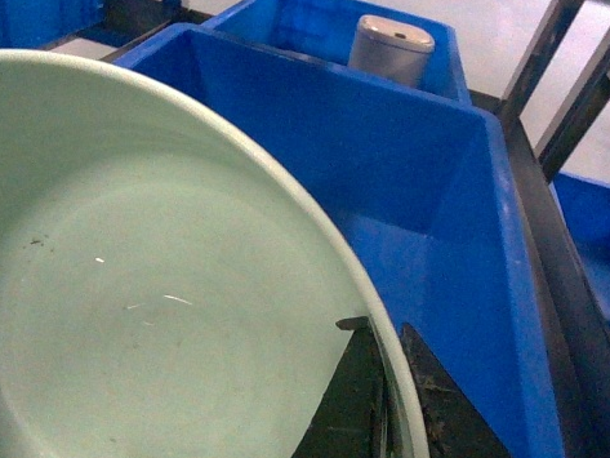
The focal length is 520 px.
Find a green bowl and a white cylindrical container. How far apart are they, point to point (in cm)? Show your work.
Green bowl: pixel (110, 312), depth: about 11.5 cm
White cylindrical container: pixel (390, 44), depth: about 82.7 cm
Difference across the image: about 33.1 cm
Depth difference = 82.7 - 11.5 = 71.2 cm
Total distance = sqrt(difference across the image^2 + depth difference^2) = sqrt(33.1^2 + 71.2^2) = 78.5 cm
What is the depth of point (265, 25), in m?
0.85
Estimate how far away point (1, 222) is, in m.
0.11
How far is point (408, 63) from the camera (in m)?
0.84
